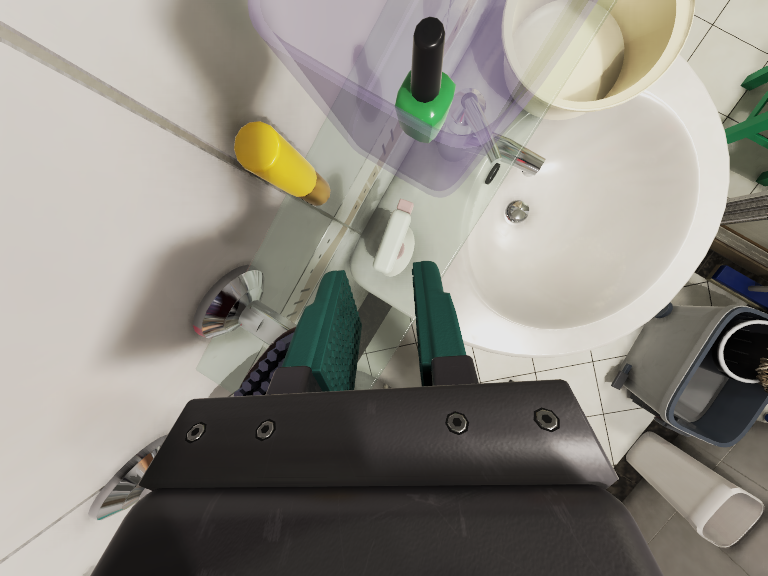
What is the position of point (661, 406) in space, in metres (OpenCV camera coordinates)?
(0.975, 0.416, 0.956)

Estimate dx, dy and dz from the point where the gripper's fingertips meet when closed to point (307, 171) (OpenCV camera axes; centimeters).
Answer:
(-3.9, -6.4, 0.8)

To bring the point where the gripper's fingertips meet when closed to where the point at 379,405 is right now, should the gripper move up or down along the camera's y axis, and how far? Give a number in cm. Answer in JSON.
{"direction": "down", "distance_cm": 2.3}

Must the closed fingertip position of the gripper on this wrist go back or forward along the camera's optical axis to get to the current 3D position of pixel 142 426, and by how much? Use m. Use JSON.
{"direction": "forward", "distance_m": 0.068}

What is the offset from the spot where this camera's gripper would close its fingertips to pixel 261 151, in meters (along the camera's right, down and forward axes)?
(-0.050, -0.060, -0.021)

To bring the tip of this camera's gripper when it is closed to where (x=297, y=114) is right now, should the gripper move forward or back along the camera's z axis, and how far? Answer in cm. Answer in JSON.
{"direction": "forward", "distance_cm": 3.4}

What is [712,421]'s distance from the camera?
3.251 feet

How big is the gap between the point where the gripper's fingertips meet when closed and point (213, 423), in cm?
8.3

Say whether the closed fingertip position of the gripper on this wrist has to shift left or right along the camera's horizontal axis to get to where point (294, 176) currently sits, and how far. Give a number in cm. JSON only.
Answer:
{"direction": "left", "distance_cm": 4.3}

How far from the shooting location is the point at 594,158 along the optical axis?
0.505 m

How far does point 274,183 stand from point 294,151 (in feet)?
0.057

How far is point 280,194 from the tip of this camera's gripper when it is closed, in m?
0.121

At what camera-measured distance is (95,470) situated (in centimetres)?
17.9

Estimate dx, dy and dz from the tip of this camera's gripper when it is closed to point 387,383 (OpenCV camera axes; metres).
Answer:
(0.017, 0.459, 1.190)

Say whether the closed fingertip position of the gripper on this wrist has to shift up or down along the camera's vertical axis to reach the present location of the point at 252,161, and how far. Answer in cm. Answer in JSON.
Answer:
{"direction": "up", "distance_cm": 5.6}

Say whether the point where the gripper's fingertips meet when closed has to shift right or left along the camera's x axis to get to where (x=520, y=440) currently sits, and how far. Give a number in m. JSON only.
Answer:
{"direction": "right", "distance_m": 0.026}

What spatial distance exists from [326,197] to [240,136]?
0.069 meters

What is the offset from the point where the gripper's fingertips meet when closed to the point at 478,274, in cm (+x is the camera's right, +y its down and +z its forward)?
(17.4, -2.9, 37.0)

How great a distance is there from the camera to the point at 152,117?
3.87 inches

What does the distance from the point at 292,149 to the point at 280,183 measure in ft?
0.053
